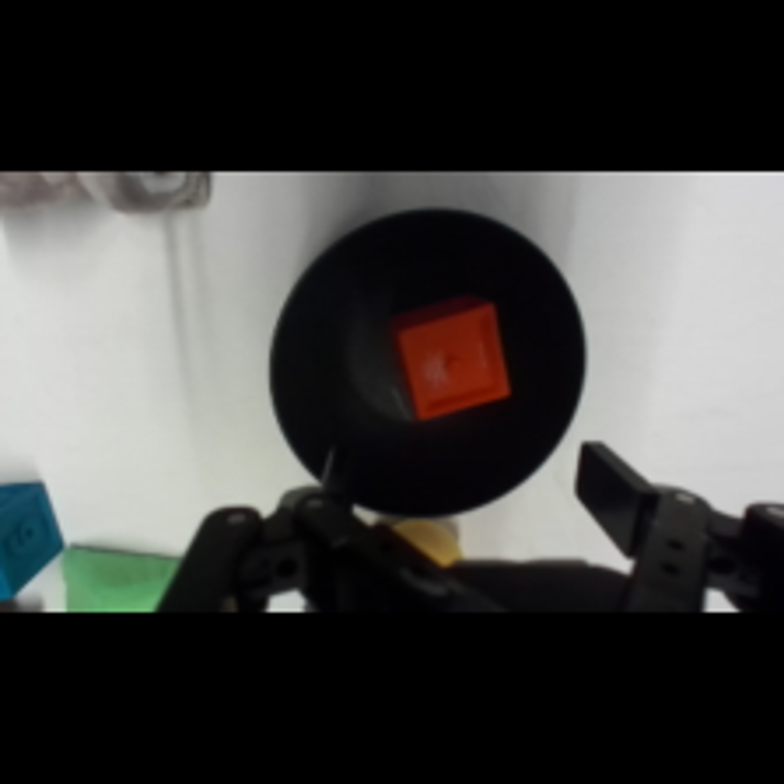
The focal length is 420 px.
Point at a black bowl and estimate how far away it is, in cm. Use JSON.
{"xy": [337, 383], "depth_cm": 28.0}
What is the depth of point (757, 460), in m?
0.33
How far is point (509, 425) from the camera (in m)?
0.28
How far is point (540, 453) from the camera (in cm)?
25.3
